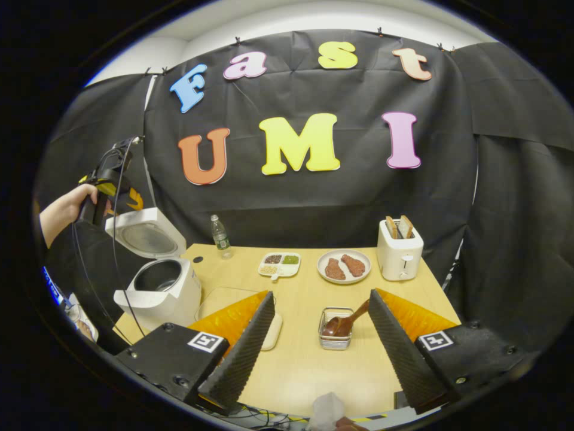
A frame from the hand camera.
**Question:** Work out how far point <281, 255> is from point <278, 170>. Give it in inches.
**Answer:** 16.7 inches

**Question:** what depth is point <299, 182> at
Give it in inches.
**Answer:** 33.5 inches

**Question:** Where along the depth axis is point <401, 267>, counting from the camera in inches?
**Answer:** 19.9 inches

**Question:** depth from camera for point <281, 255>
Give it in inches.
**Answer:** 31.5 inches

**Question:** From the camera's point of view, is point <278, 170> more than 15 inches away? Answer yes or no.
**Answer:** yes

